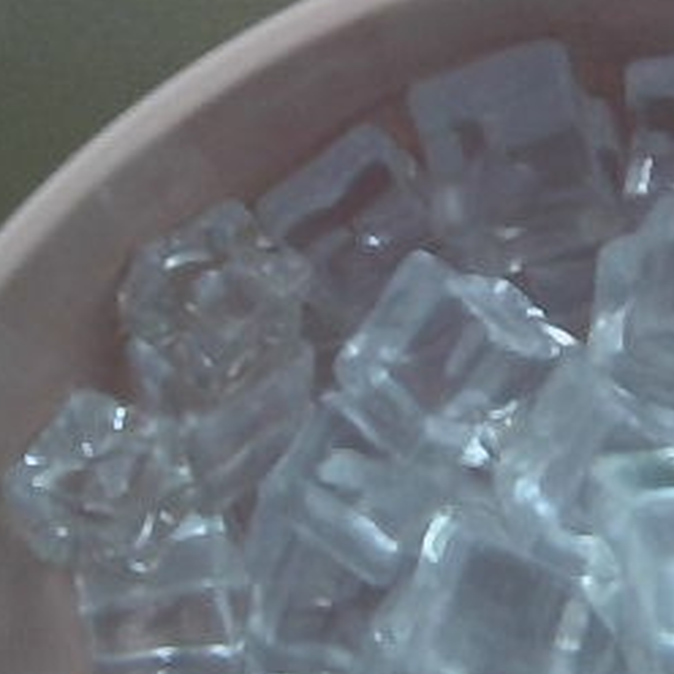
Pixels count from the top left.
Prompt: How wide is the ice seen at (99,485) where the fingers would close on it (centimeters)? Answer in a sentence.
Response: The width of the ice seen at (99,485) is 2.3 cm.

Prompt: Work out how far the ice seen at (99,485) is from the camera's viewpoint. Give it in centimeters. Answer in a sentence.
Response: The ice seen at (99,485) lies at roughly 17.3 cm from the camera.

